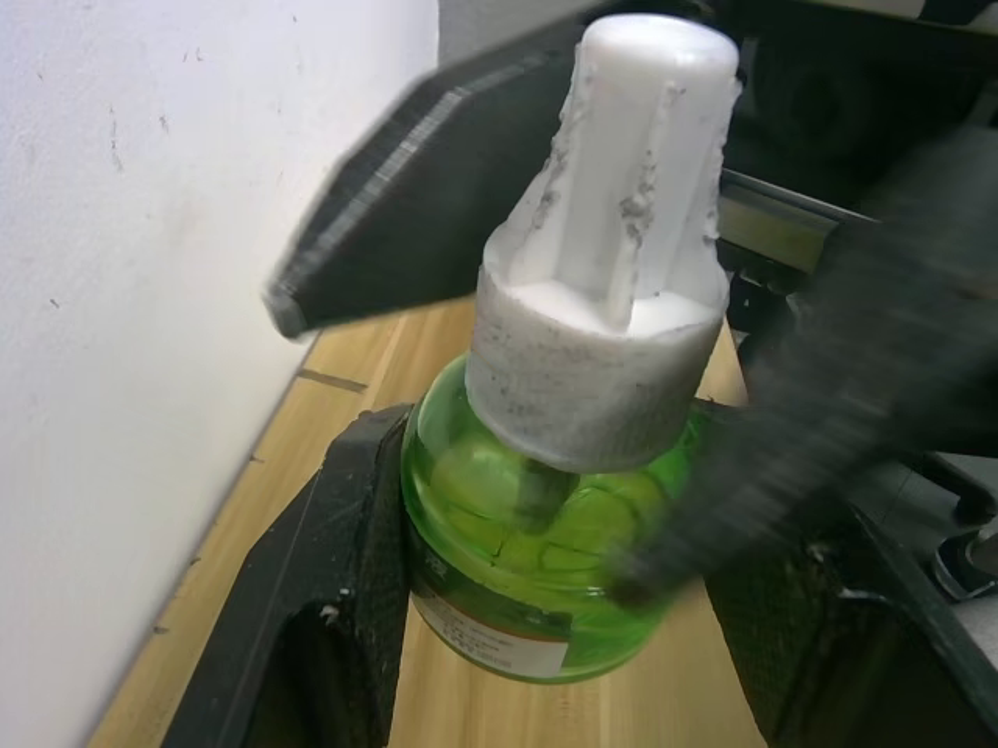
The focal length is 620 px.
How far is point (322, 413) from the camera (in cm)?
39.8
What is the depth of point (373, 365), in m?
0.430
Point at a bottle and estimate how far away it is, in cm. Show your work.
Position in the image: (549, 444)
Opposite edges: (476, 324), (703, 370)
Apparent size = √((703 - 476)² + (370 - 324)²) = 232 px
Physical size ≈ 2.3 cm
Depth = focal length · physical size / apparent size = 620 · 2.3 / 232 = 6.1 cm
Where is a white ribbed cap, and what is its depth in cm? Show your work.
Position in the image: (604, 287)
Opposite edges: (515, 209), (723, 278)
Apparent size = √((723 - 515)² + (278 - 209)²) = 219 px
Physical size ≈ 2.1 cm
Depth = focal length · physical size / apparent size = 620 · 2.1 / 219 = 5.9 cm
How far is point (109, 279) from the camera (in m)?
0.242
